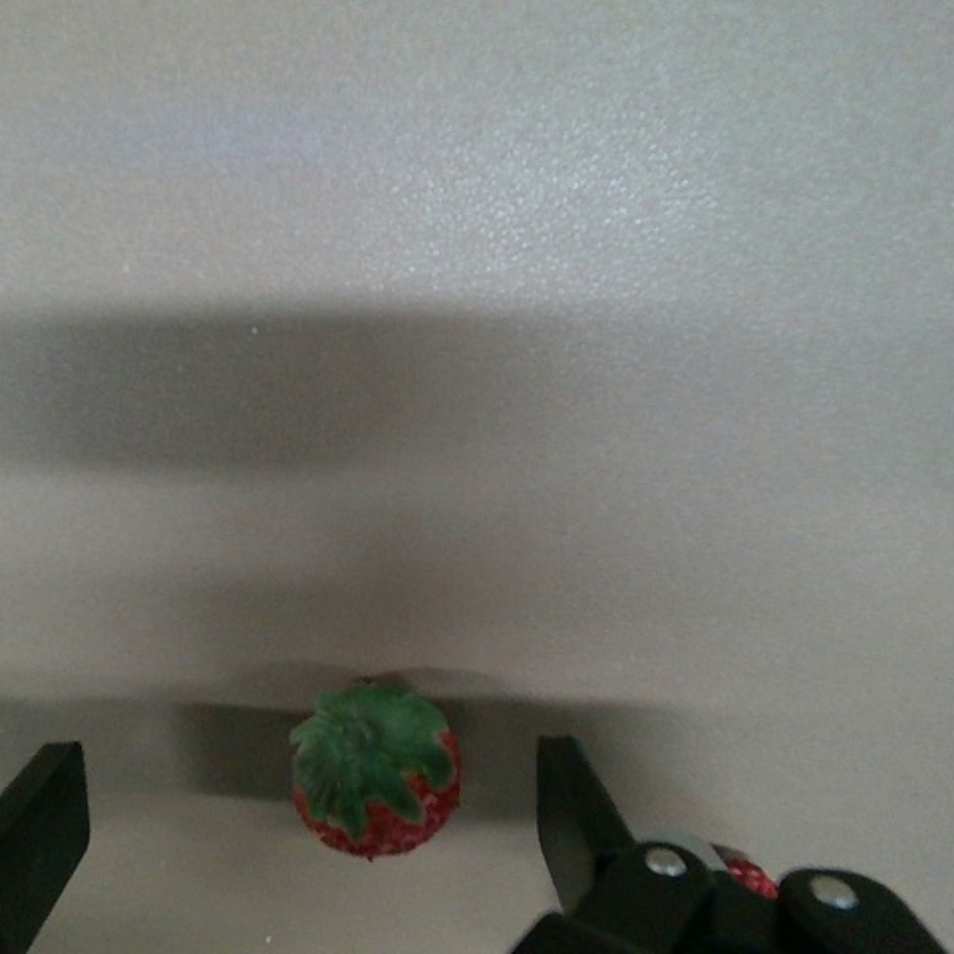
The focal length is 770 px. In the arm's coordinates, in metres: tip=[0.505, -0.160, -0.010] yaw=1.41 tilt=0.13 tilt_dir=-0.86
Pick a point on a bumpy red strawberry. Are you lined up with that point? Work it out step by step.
Bumpy red strawberry: pixel (374, 760)
Spot straight below the gripper: (313, 760)
Offset right in the image ≈ 0.014 m
Offset up in the image ≈ 0.010 m
Image right, in the arm's axes = (cos(yaw), sin(yaw)) = (cos(1.41), sin(1.41)) = (0.160, 0.987)
Image up, in the arm's axes = (-sin(yaw), cos(yaw)) = (-0.987, 0.160)
Move = offset right · image right + offset up · image up = 0.014 · (0.160, 0.987) + 0.010 · (-0.987, 0.160) = (-0.008, 0.015) m
New position = tip + move = (0.505, -0.160) + (-0.008, 0.015) = (0.497, -0.145) m
Length of the move = √((-0.008)² + 0.015²) = 0.017 m
Lined up (within 0.02 m)? 0.017 < 0.02, so yes
